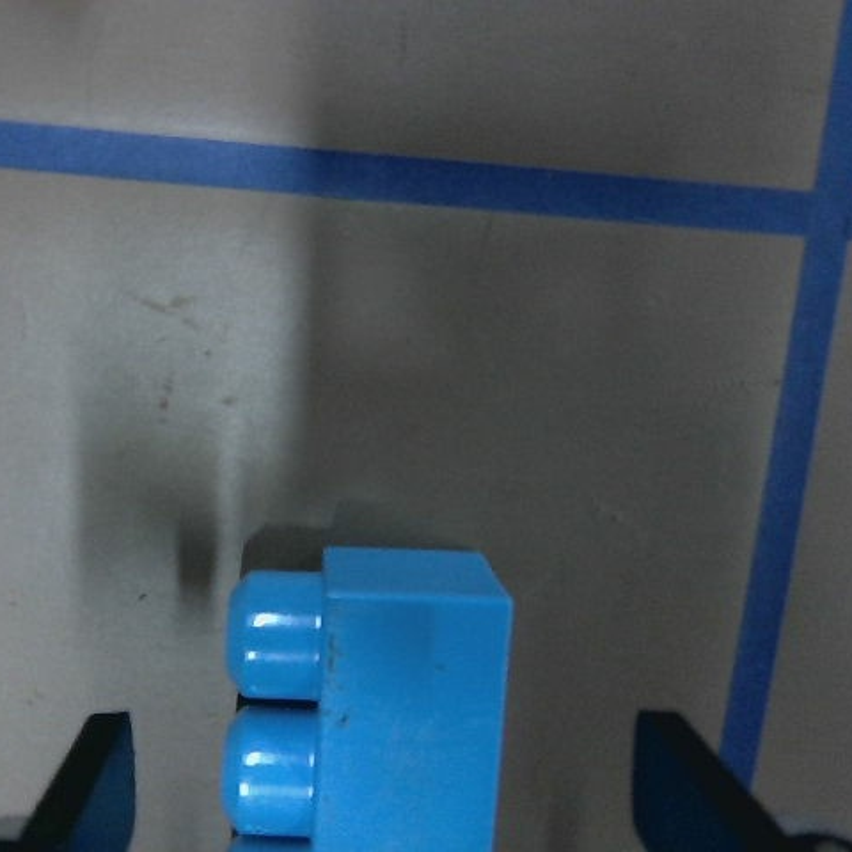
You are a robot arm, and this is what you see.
Prompt: Can you tell me the distance from the gripper's fingers to the blue block seen at 370,657?
Response: 13 millimetres

